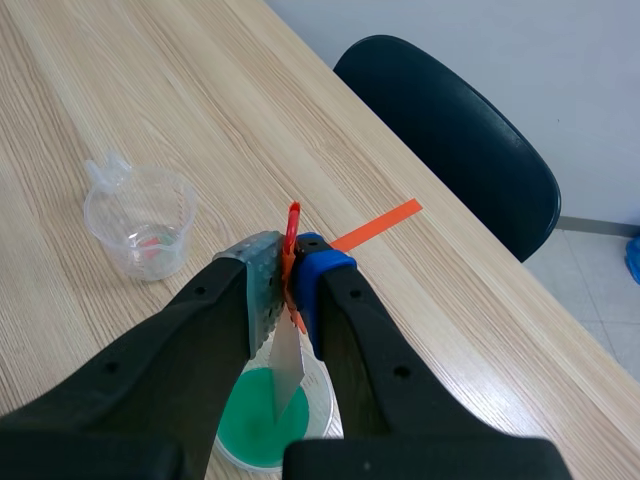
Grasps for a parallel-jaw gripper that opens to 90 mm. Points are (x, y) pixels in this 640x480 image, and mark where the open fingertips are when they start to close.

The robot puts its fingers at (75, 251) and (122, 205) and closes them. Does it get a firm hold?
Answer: No

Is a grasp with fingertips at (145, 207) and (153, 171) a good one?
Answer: Yes

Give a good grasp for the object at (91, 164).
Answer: [[94, 284], [152, 239]]

